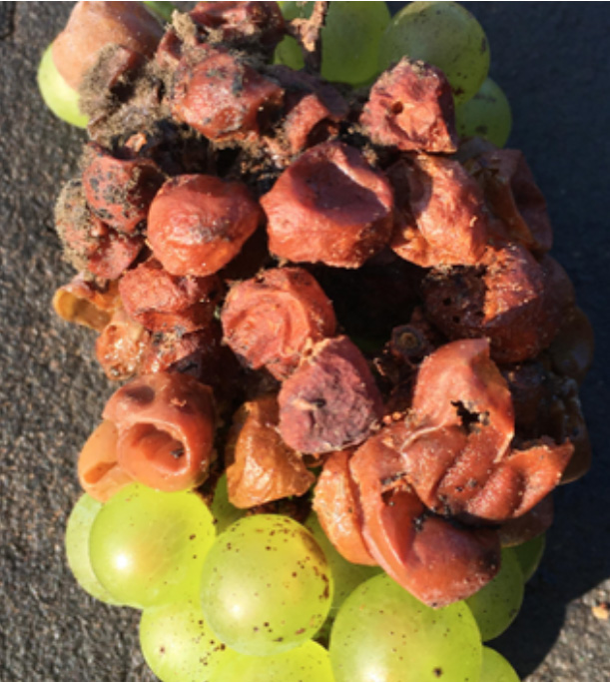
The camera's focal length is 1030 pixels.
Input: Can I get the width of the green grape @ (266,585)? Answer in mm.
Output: 16 millimeters
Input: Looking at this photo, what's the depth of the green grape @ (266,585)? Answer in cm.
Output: 13 centimeters
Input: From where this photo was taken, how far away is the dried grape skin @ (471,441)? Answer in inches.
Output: 5 inches
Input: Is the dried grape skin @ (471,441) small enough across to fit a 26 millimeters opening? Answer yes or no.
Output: yes
